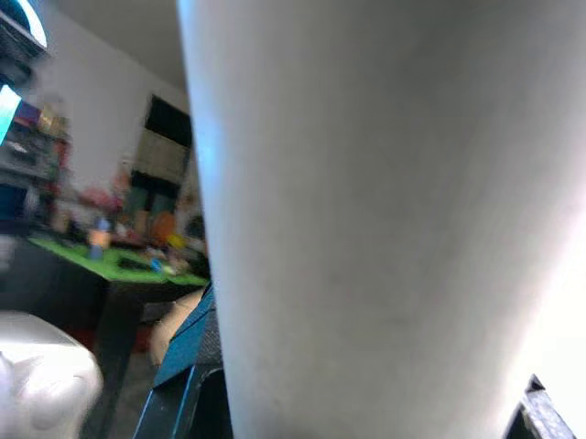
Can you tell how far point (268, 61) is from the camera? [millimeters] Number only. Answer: 39
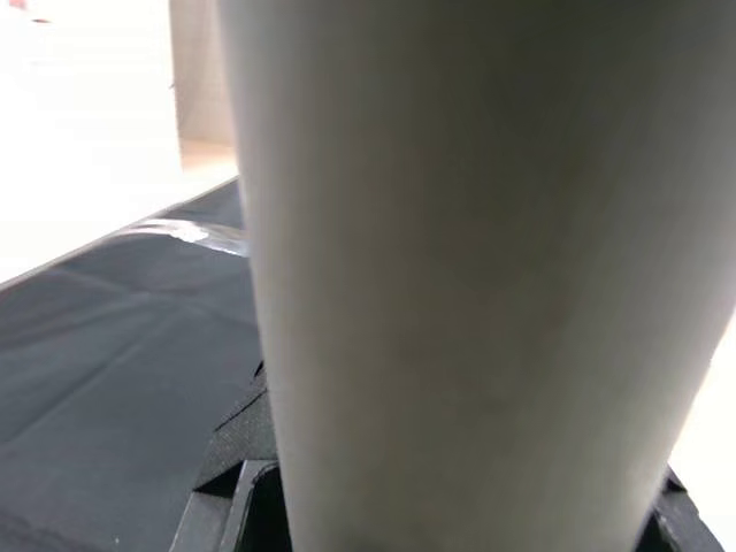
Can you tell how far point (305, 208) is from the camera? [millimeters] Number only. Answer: 46
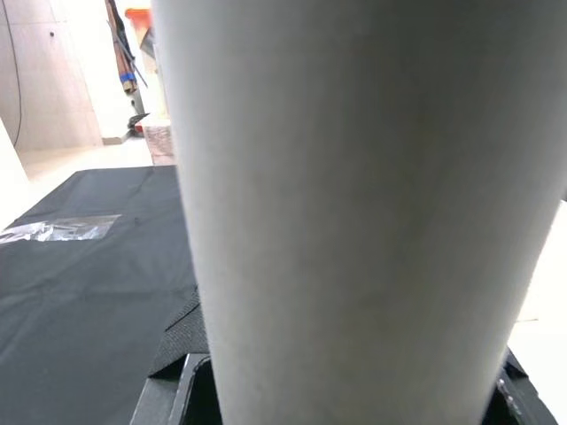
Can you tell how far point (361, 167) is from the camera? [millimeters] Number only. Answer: 40
